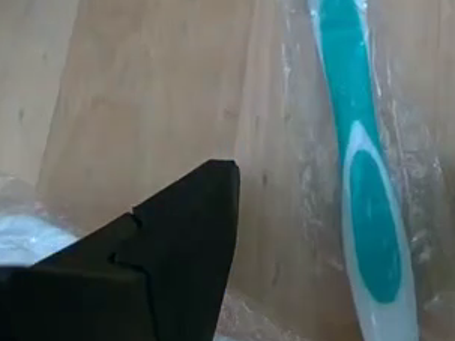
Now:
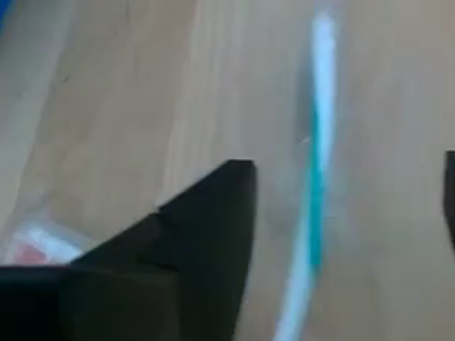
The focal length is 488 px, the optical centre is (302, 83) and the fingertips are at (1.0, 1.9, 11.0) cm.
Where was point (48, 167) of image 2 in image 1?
[95, 64]
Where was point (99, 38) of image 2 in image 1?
out of view
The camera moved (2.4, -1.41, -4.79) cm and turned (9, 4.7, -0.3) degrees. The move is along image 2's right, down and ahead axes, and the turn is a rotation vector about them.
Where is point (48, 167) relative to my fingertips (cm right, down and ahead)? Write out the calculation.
Same point in image 1: (95, 64)
Lens distortion: small
Without the rotation = (95, 64) rotated by (-9, -4.7, 0.3) degrees = (44, 141)
Shift in y = 141 − 167 = -26 px
Pixels from centre = 141 − 83 = 58 px
Depth = (focal length × move down − pixels from centre × move ahead) / shift = (488 × (-1.41) − 58 × (-4.79)) / (-26) = (-688.08 − (-277.82)) / (-26) = -410.26 / (-26) = 15.8 cm
Right of the camera = (x − centre x) × depth / focal length = (48 − 302) × 15.8 / 488 = -8.2 cm
Down from the camera = (y − centre y) × depth / focal length = (167 − 83) × 15.8 / 488 = 2.7 cm
Offset = (right, down, depth) − fingertips = (-8.2, 2.7, 15.8) − (1.0, 1.9, 11.0) = (-9.2, 0.8, 4.8) cm
Between the fingers? no
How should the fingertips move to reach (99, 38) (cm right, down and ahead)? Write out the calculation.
Same point in image 1: out of view, so can't triangulate
Depth ≈ 18.7 cm
Right of the camera = (x − centre x) × depth / focal length = (99 − 302) × 18.7 / 488 = -7.8 cm
Down from the camera = (y − centre y) × depth / focal length = (38 − 83) × 18.7 / 488 = -1.7 cm
Offset = (right, down, depth) − fingertips = (-7.8, -1.7, 18.7) − (1.0, 1.9, 11.0) = (-8.8, -3.6, 7.7) cm
Between the fingers? no
